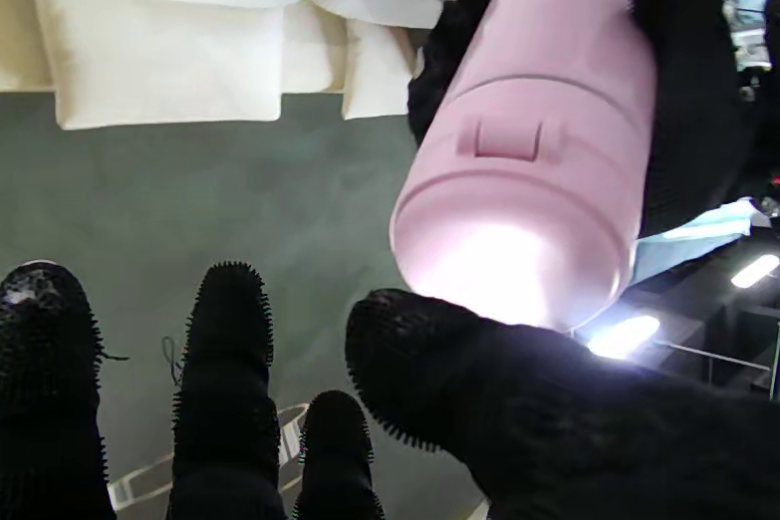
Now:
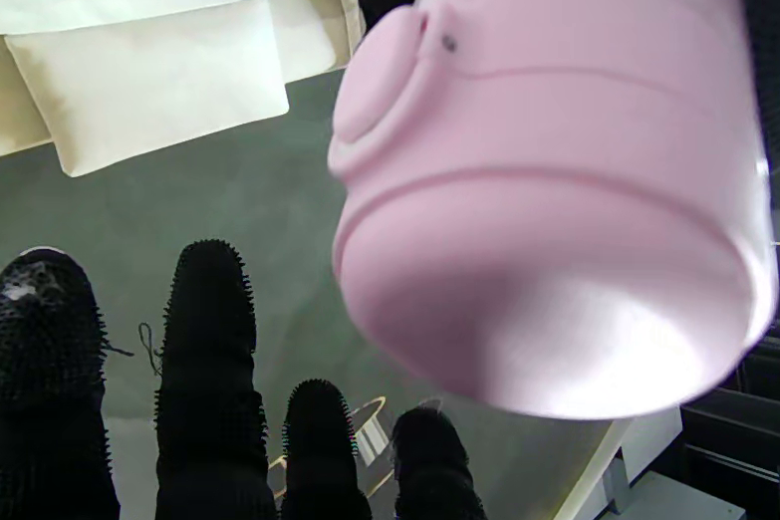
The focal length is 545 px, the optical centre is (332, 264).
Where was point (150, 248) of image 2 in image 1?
[122, 213]
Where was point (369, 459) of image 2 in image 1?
[283, 460]
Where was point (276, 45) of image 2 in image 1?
[281, 56]
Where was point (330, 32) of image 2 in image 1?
[331, 57]
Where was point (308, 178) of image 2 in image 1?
[281, 184]
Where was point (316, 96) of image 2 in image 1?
[306, 111]
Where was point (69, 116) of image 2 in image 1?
[74, 70]
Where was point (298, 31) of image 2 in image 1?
[303, 49]
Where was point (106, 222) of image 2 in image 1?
[85, 179]
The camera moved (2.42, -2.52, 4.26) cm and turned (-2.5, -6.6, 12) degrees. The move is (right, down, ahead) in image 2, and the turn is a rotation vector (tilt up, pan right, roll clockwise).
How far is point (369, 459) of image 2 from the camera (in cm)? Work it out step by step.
Same point in image 1: (283, 460)
Lens distortion: small
Corrected for the turn = (283, 460) rotated by (2.5, 6.6, -12) degrees = (384, 433)
Disparity in y = 433 − 459 = -26 px
Pixels from centre = 433 − 264 = 169 px
Depth = (focal length × move down − pixels from centre × move ahead) ÷ disparity = (545 × (-2.52) − 169 × 4.26) ÷ (-26) = (-1373.4 − 719.94) ÷ (-26) = -2093.34 ÷ (-26) = 80.5 cm
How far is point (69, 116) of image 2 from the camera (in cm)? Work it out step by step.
Same point in image 1: (74, 70)
Lens distortion: small
Corrected for the turn = (74, 70) rotated by (2.5, 6.6, -12) degrees = (109, 103)
Disparity in x = 109 − 69 = 40 px
Pixels from centre = 109 − 332 = -223 px
Depth = (focal length × move right − pixels from centre × move ahead) ÷ disparity = (545 × 2.42 − (-223) × 4.26) ÷ 40 = (1318.9 − (-949.98)) ÷ 40 = 2268.88 ÷ 40 = 56.7 cm
